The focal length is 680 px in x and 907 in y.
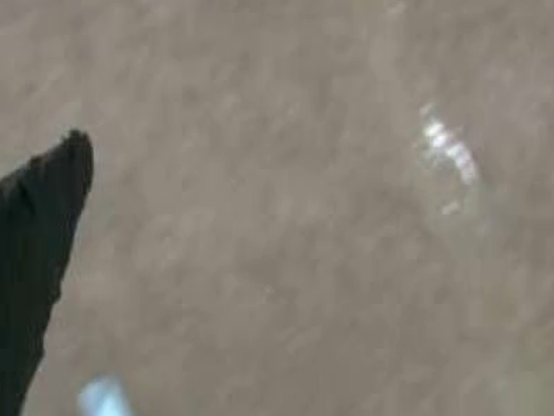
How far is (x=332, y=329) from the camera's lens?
0.35 meters

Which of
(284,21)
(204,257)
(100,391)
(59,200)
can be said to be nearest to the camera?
(59,200)

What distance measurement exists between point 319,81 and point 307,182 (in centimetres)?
5.3

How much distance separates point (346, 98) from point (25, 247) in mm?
308

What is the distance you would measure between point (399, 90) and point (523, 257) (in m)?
0.10

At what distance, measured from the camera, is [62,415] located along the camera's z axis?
30.3 cm

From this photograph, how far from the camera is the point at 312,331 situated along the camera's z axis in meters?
0.34

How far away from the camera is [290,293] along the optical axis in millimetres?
347

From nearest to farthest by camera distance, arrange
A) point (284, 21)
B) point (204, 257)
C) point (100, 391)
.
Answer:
point (100, 391) → point (204, 257) → point (284, 21)

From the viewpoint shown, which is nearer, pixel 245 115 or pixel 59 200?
pixel 59 200

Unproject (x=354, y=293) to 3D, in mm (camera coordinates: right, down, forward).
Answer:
(41, 33, 355)

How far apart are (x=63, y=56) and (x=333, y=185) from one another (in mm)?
152

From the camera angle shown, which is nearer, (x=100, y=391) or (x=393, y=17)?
(x=100, y=391)

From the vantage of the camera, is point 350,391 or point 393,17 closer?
point 350,391

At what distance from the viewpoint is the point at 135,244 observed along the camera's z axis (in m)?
0.34

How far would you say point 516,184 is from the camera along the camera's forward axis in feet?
1.32

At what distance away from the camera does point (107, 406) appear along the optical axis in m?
0.28

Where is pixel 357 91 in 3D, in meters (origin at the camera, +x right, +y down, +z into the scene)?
(0.048, -0.052, 0.401)

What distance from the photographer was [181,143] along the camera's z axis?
36.2 cm

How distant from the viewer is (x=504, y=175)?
40.4cm

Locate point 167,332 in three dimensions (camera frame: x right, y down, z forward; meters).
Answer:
(-0.051, 0.043, 0.327)

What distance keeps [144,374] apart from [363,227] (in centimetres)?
12.8

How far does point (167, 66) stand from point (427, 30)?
168 mm
